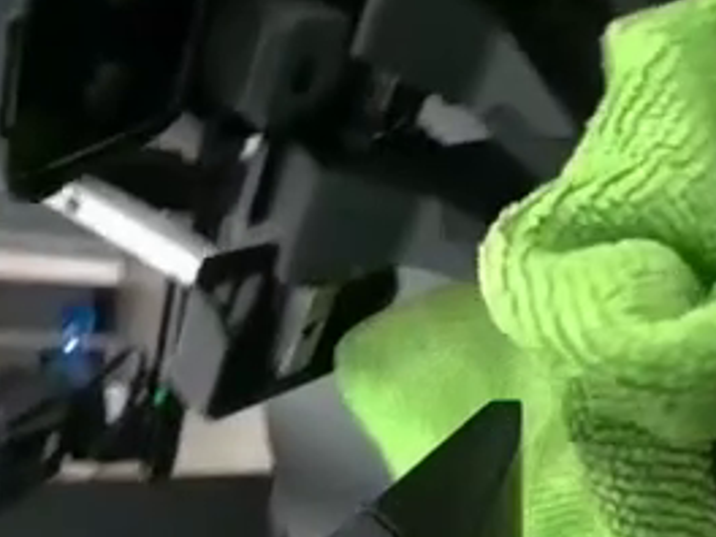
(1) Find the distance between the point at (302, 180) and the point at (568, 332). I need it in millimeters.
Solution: 98 millimeters
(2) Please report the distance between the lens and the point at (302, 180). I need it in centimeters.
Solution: 17.6 centimeters
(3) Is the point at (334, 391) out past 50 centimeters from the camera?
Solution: No
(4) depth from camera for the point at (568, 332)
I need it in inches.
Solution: 3.4 inches
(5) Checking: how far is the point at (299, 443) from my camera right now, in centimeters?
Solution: 35.1 centimeters
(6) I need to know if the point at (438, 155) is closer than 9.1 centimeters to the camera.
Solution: No
